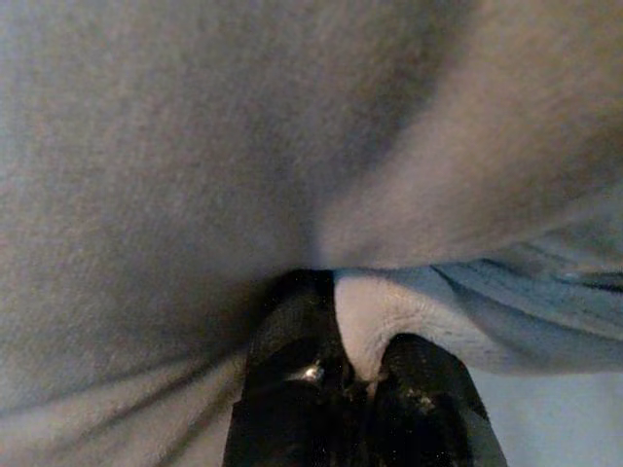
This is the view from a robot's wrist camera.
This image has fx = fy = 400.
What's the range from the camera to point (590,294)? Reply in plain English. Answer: Roughly 2.6 inches.
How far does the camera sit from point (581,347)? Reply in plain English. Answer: The depth is 2.7 inches.
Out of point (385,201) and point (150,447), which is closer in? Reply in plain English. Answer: Point (385,201) is closer to the camera.
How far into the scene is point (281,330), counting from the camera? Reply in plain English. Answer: Around 2.6 inches.
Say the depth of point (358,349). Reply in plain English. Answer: Maybe 2.6 inches.
